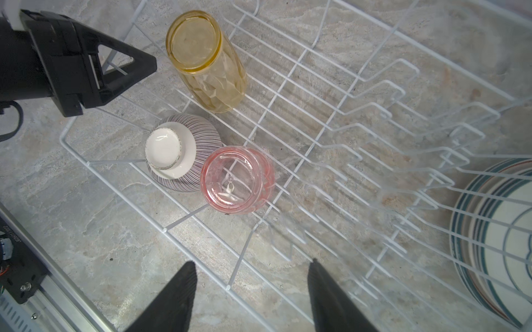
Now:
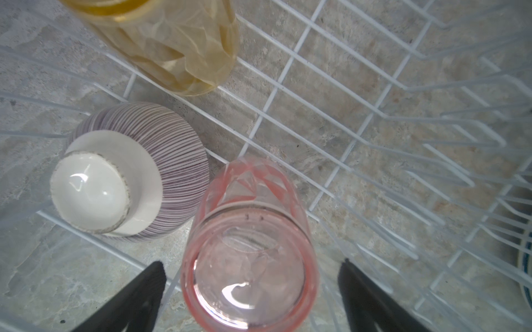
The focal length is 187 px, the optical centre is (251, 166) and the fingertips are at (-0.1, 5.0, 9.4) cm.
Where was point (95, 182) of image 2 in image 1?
[166, 142]
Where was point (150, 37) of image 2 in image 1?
[204, 80]
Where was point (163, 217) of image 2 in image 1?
[193, 171]
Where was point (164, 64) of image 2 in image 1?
[206, 91]
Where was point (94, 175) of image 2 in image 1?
[166, 138]
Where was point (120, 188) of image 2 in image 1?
[177, 146]
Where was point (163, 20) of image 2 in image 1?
[209, 73]
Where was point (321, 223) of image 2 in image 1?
[296, 204]
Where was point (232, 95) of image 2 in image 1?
[242, 115]
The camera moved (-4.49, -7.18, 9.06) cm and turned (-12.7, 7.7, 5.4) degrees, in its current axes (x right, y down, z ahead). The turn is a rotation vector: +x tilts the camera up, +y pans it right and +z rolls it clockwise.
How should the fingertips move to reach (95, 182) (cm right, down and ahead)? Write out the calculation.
In image 1: (166, 142)
Lens distortion: small
Without the rotation = (166, 142) rotated by (12.7, -7.7, -5.4) degrees = (123, 105)
Parallax in y = 105 - 182 = -77 px
Pixels from centre = 105 - 166 = -61 px
Depth = (focal length * move down - pixels from centre * move ahead) / parallax = (187 * (-7.18) - (-61) * 9.06) / (-77) = (-1342.66 - (-552.66)) / (-77) = -790 / (-77) = 10.3 cm
Right of the camera = (x - centre x) * depth / focal length = (95 - 251) * 10.3 / 187 = -8.6 cm
Down from the camera = (y - centre y) * depth / focal length = (182 - 166) * 10.3 / 187 = 0.9 cm
From the fingertips = (right, down, depth) - fingertips = (-8.6, 0.9, 10.3) - (-0.1, 5.0, 9.4) = (-8.5, -4.1, 0.9) cm
Between the fingers? no
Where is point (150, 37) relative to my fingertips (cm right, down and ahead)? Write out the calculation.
In image 1: (204, 80)
Lens distortion: small, but non-square pixels can throw off triangulation
Estimated depth ~ 8.4 cm
Right of the camera ~ -4.5 cm
Down from the camera ~ -5.4 cm
From the fingertips = (right, down, depth) - fingertips = (-4.5, -5.4, 8.4) - (-0.1, 5.0, 9.4) = (-4.4, -10.4, -1.0) cm
Between the fingers? no
